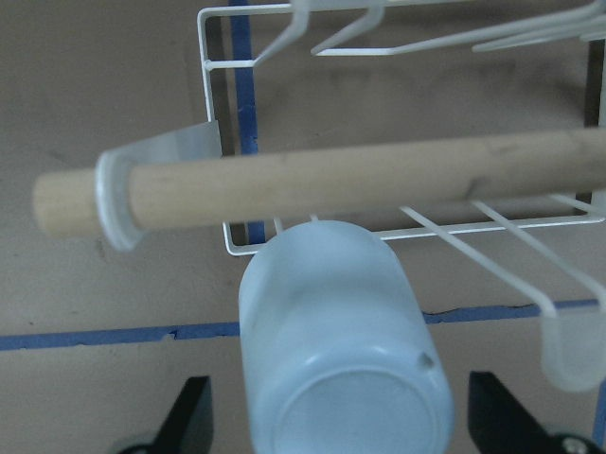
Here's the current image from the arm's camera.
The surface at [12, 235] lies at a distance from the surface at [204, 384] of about 7.5in.
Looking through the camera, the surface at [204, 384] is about 5.5in away.
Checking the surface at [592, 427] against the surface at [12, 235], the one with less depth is the surface at [12, 235].
